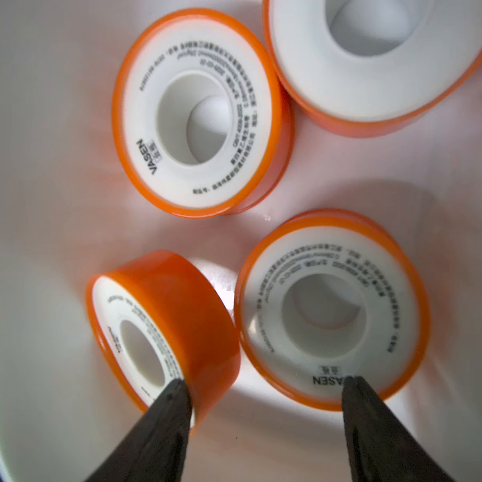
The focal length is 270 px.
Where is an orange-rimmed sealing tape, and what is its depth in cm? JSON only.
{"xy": [161, 322], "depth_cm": 8.6}
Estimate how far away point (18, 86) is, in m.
0.08
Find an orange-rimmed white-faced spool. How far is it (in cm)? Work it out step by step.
Position in the image: (201, 96)
Opposite edges: (118, 155), (277, 78)
Apparent size = √((277 − 118)² + (155 − 78)²) = 177 px
Physical size ≈ 6.7 cm
Distance from the camera = focal length × physical size ÷ apparent size = 270 × 6.7 ÷ 177 = 10.2 cm
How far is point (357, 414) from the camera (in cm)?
8.5
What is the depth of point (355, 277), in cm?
9.4
